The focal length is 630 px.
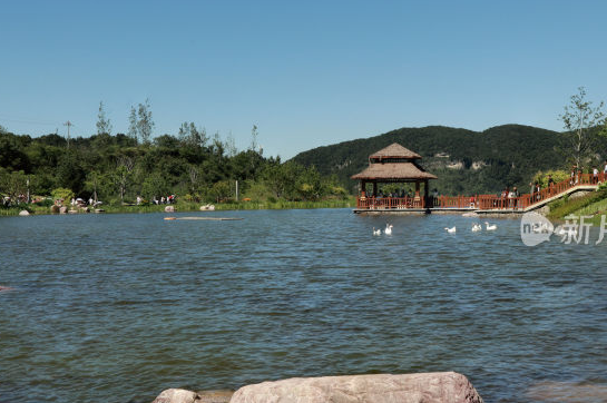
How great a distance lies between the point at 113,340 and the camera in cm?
1137

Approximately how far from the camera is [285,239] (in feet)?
118

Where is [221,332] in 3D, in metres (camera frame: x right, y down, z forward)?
(-1.55, 2.47, 11.84)

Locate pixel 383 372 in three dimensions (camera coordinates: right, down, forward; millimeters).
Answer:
(1149, 2450, 8919)

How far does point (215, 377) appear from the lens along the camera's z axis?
8.94 meters

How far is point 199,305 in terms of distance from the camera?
48.7 ft

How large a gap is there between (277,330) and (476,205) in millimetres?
56069

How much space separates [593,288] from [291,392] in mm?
11623

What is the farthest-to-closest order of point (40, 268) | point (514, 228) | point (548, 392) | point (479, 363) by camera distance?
point (514, 228) > point (40, 268) > point (479, 363) > point (548, 392)

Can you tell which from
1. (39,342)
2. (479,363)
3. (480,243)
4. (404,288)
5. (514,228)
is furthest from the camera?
(514,228)

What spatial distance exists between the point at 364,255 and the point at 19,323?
16316mm

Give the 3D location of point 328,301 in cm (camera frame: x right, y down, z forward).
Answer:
(60, 243, 1527)

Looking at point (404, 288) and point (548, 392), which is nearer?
point (548, 392)

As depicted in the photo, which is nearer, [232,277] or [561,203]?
[232,277]

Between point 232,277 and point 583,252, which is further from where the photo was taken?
point 583,252

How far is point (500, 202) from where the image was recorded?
58.6 metres

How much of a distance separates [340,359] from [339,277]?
10.1 m

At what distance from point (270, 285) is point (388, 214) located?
49.3 metres

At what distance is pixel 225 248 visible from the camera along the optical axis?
30896mm

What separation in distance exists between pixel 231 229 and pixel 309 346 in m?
36.8

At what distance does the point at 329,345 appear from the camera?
417 inches

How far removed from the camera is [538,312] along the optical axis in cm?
1304

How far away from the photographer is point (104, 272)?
71.3ft
